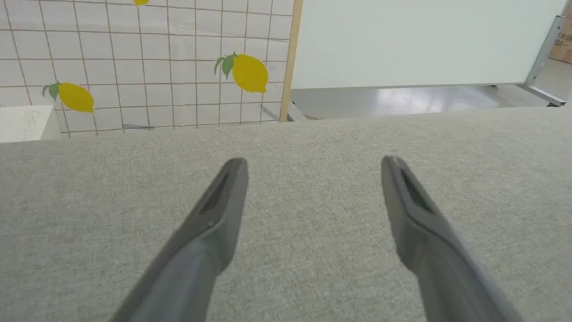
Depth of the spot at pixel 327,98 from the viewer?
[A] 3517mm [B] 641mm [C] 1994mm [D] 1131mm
D

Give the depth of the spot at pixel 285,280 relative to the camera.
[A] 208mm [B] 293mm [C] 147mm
C

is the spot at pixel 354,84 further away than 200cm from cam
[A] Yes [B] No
B

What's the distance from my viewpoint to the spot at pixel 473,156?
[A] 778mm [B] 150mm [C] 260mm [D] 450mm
C

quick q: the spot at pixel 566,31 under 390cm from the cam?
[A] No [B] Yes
B

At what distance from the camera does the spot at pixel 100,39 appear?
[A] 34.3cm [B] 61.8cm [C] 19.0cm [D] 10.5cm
B

